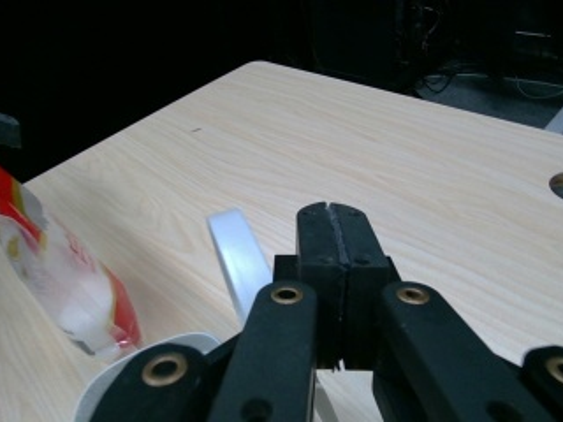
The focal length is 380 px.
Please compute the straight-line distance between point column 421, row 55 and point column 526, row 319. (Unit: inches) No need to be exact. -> Best guess: 67 inches.
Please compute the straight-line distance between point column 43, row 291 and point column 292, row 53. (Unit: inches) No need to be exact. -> Best guess: 59 inches.
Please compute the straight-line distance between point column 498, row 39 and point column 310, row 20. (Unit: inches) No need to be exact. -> Best guess: 33 inches.
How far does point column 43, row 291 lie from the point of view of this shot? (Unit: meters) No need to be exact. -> The depth is 0.23 meters.
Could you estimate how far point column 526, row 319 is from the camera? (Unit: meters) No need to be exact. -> Roughly 0.27 meters.
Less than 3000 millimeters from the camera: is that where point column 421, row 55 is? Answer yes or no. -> yes
